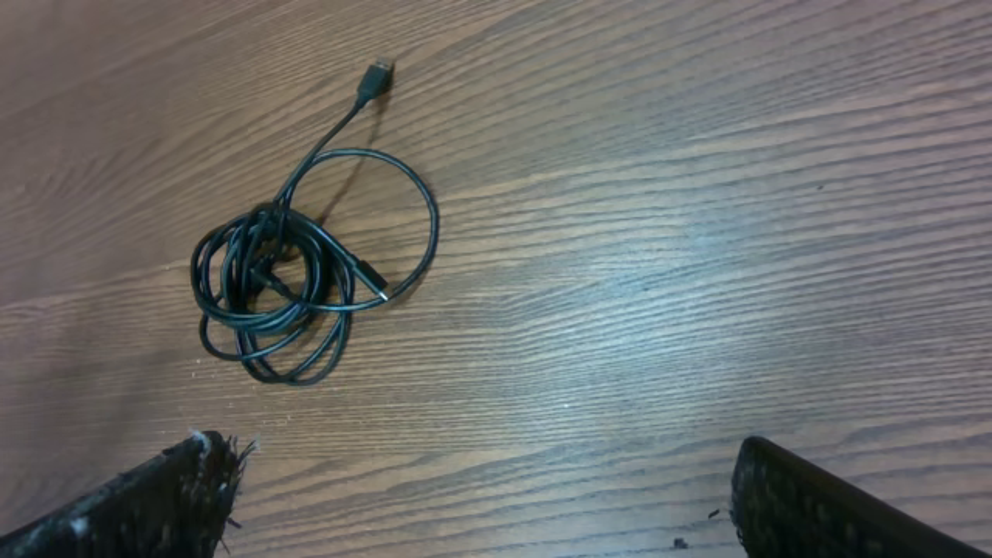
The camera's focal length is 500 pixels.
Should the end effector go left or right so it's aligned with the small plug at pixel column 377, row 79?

left

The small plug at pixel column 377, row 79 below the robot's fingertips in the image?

no

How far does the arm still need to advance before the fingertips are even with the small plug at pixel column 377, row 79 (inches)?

12.2

